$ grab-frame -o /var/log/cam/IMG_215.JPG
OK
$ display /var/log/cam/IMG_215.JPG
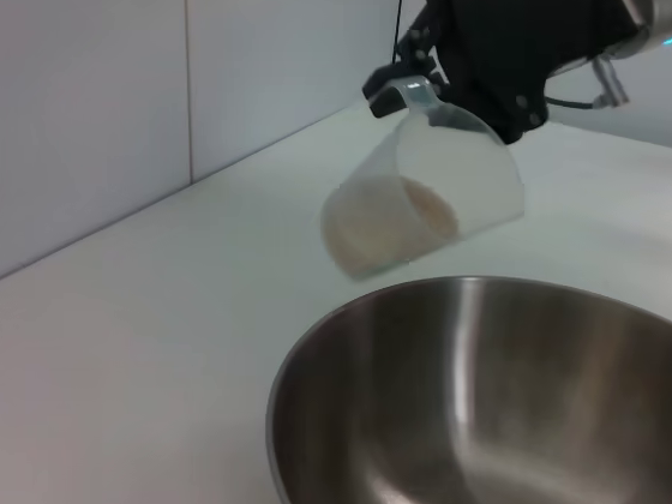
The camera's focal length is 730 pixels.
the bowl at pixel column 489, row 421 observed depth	15.4in
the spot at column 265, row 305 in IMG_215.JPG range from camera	19.8in
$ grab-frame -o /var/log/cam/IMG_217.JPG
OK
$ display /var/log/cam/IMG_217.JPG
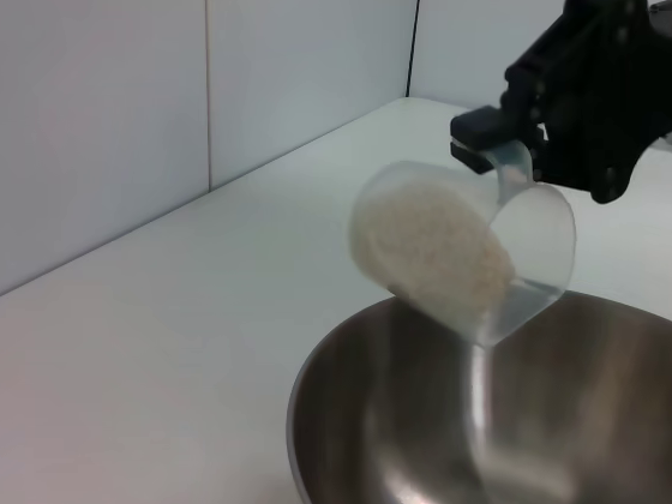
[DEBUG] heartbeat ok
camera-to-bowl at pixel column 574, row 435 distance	15.1in
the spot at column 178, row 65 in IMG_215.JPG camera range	23.4in
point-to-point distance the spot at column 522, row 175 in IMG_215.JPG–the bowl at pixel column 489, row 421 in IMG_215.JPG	15.4in
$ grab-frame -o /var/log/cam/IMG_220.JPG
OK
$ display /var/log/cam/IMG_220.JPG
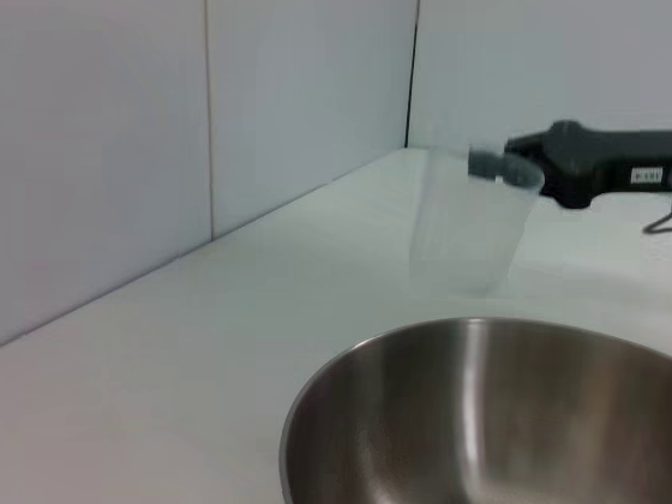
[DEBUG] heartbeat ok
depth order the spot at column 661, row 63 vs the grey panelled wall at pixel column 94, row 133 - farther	the spot at column 661, row 63
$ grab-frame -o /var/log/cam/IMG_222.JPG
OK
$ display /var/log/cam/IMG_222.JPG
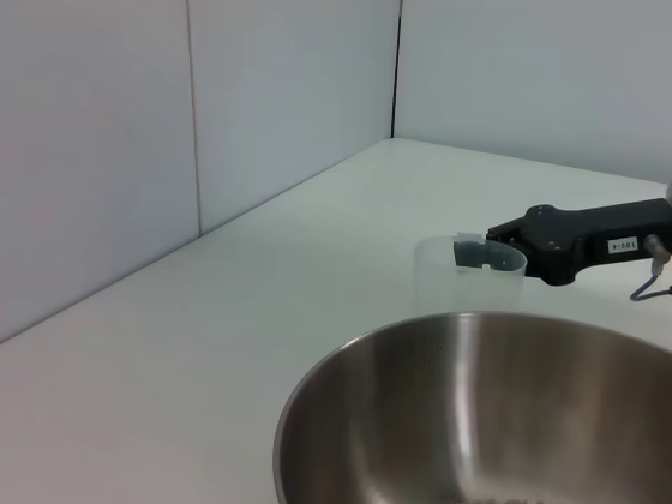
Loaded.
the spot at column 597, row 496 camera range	14.8in
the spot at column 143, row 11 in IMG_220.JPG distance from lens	21.3in
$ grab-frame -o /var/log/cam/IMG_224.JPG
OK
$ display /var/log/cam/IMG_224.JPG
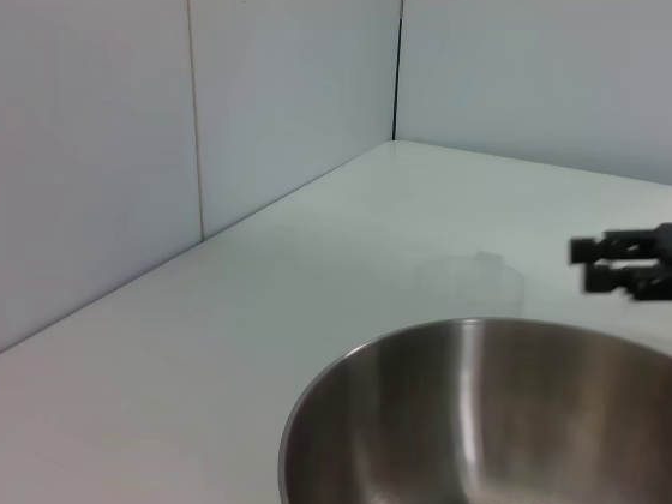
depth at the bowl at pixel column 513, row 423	15.8in
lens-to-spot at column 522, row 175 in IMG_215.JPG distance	28.7in
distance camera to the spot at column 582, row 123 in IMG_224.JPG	34.3in
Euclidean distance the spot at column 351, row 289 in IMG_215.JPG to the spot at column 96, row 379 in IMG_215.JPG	7.3in
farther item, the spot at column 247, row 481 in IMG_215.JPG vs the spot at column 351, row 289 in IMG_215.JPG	the spot at column 351, row 289 in IMG_215.JPG
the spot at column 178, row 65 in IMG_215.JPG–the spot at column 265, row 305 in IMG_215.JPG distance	8.8in
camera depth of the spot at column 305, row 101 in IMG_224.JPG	30.6in
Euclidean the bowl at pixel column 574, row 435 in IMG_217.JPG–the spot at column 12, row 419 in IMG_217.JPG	11.9in
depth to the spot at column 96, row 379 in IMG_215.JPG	16.8in
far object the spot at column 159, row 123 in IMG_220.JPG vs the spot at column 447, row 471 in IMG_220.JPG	the spot at column 159, row 123 in IMG_220.JPG
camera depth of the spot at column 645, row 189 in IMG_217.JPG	28.7in
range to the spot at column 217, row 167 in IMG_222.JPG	26.7in
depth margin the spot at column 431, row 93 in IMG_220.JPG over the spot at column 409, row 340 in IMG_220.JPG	22.1in
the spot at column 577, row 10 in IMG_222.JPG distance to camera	32.6in
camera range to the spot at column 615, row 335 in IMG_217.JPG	15.0in
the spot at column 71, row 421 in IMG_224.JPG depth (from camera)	17.8in
